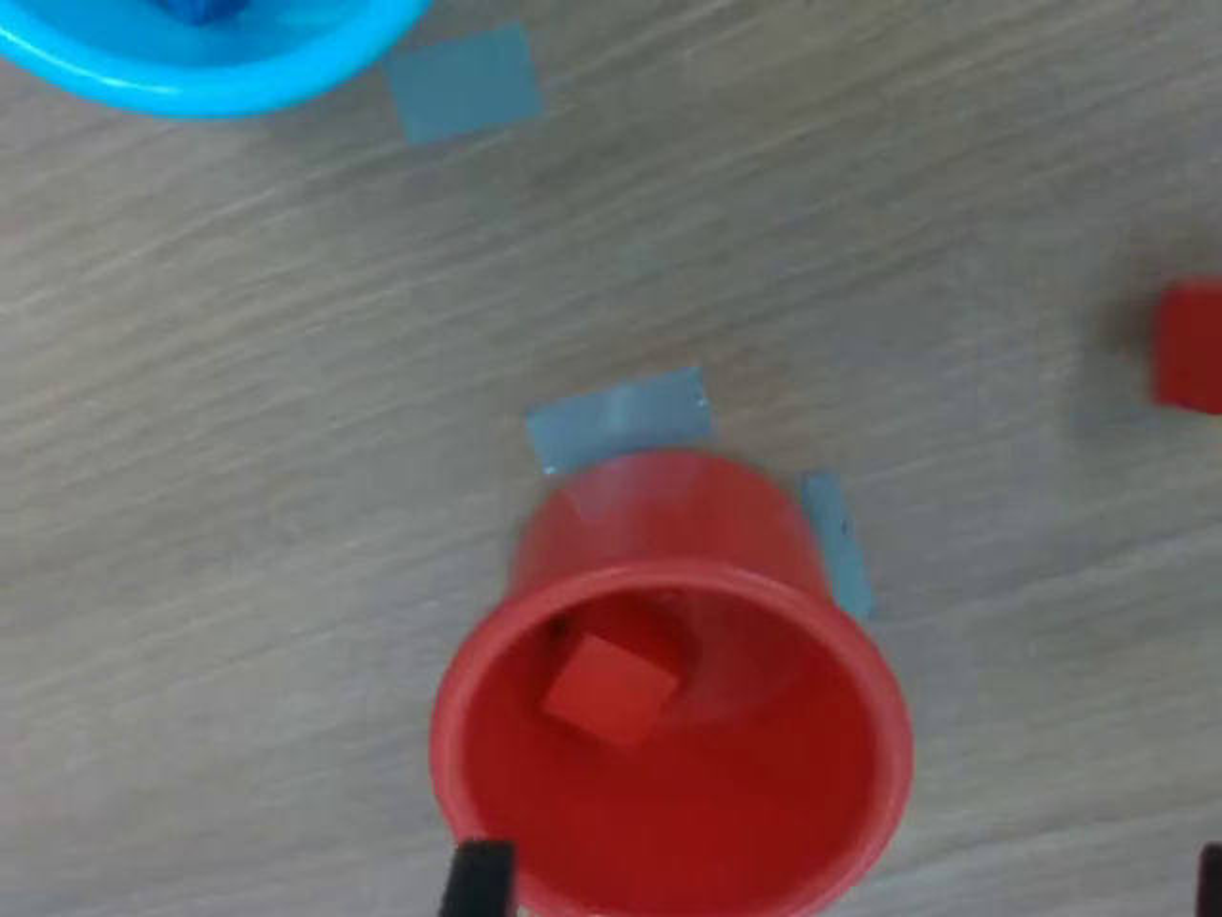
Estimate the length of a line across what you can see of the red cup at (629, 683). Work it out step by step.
Physical span ≈ 8.6 cm
Edges: (442, 683), (896, 683)
Span in pixels = 896 - 442 = 454 px
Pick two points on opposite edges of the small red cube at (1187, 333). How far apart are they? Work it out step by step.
Physical span ≈ 2.7 cm
Edges: (1187, 281), (1187, 407)
Span in pixels = 407 - 281 = 126 px
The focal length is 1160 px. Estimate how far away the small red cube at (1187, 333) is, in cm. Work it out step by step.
Distance from the camera = focal length × physical span / span in pixels = 1160 × 2.7 / 126 = 24.9 cm
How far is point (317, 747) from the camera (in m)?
0.326
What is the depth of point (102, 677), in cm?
31.9
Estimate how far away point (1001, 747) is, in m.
0.314
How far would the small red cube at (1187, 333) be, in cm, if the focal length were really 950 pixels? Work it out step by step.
Distance from the camera = focal length × physical span / span in pixels = 950 × 2.7 / 126 = 20.4 cm
